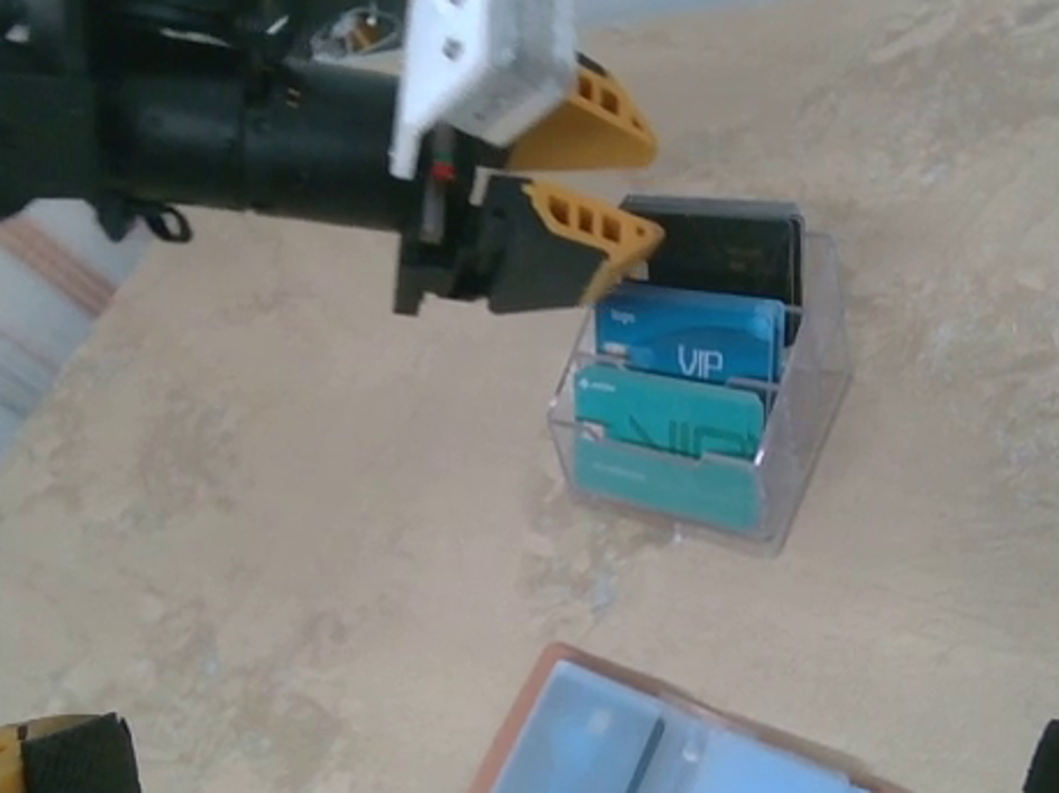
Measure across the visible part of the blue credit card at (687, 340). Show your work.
Actual span ≈ 3.7 cm
Edge pixels: (683, 377), (694, 290)
Apparent span = √((694 − 683)² + (377 − 290)²) = 88 px
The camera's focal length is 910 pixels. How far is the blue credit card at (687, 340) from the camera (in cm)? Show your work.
Depth = focal length × actual span / apparent span = 910 × 3.7 / 88 = 38.3 cm
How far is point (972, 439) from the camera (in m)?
0.360
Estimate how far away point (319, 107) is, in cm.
30.3
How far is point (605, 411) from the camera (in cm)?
39.8
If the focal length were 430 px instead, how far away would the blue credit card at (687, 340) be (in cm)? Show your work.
Depth = focal length × actual span / apparent span = 430 × 3.7 / 88 = 18.1 cm
